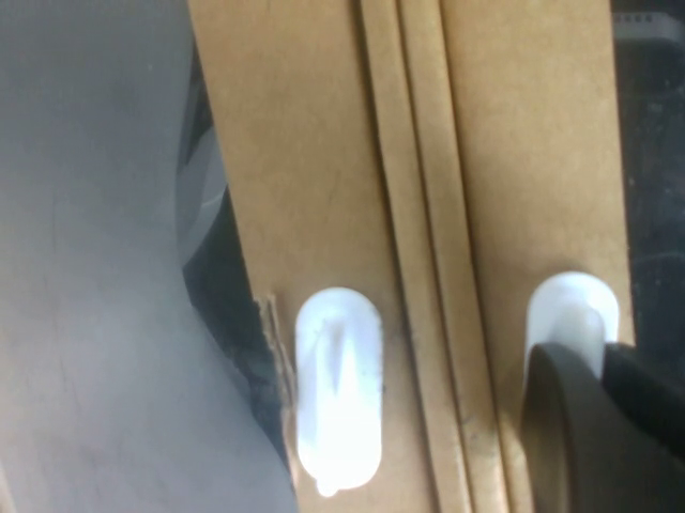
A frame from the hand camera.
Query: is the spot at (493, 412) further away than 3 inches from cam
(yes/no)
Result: yes
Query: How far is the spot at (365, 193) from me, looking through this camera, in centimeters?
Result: 12.1 centimeters.
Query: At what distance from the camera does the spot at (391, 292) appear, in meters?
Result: 0.125 meters, roughly.
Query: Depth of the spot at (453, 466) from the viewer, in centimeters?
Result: It's roughly 13.0 centimeters from the lens.
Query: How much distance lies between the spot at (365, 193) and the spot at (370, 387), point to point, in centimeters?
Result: Estimated: 3.7 centimeters.
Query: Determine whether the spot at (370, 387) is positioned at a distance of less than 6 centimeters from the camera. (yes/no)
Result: no
